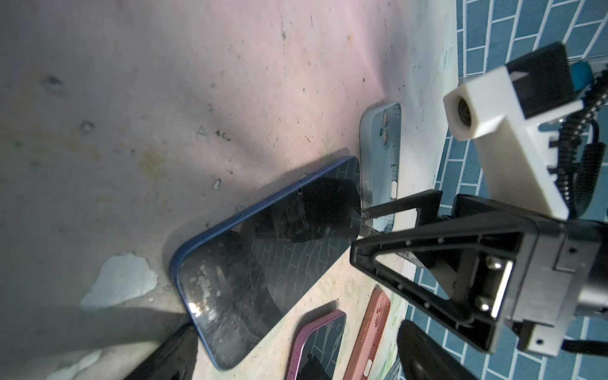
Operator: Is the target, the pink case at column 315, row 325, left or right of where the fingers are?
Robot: Right.
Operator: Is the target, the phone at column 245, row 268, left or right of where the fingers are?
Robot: Left.
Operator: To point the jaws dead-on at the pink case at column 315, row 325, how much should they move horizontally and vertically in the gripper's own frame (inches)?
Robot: 0.7 inches to the right, 2.6 inches down.
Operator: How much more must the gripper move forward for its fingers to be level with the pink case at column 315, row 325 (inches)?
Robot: Approx. 2.0 inches.
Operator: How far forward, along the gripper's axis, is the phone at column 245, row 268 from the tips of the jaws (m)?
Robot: Approx. 0.023 meters.
